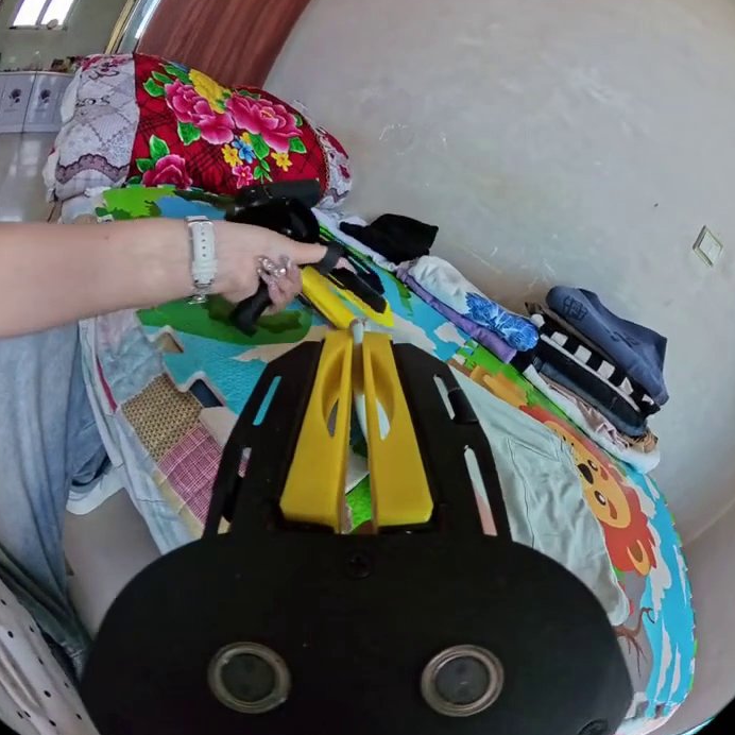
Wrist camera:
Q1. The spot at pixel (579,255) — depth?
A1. 99.8 cm

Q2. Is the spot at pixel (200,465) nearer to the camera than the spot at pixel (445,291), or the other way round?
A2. the spot at pixel (200,465)

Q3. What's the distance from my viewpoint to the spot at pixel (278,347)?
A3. 41.6 cm

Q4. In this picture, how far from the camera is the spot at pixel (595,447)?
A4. 71.3 cm

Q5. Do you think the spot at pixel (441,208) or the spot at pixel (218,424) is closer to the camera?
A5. the spot at pixel (218,424)

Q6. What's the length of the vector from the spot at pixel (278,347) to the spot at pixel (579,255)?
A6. 123.9 cm

